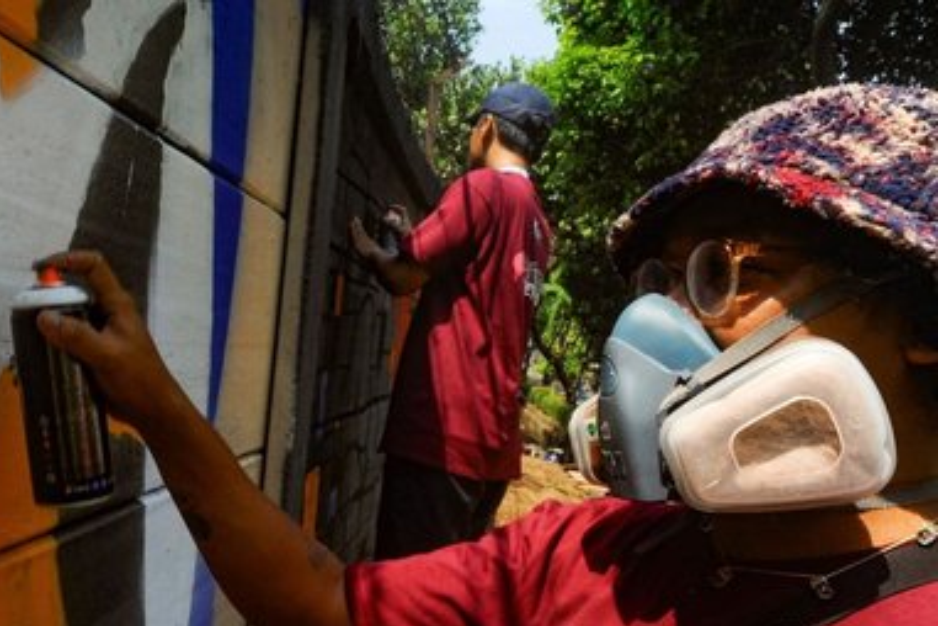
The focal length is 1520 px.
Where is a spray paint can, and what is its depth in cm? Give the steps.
Position in the image: (60, 400)
Edges: (40, 269), (75, 501)
Apparent size = sqrt((75 - 40)^2 + (501 - 269)^2) = 235 px
Actual size: about 19.1 cm
Depth = focal length * actual size / apparent size = 1520 * 19.1 / 235 = 123.5 cm
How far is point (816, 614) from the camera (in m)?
1.278
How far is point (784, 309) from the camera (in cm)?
131.7
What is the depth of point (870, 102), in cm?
130.0
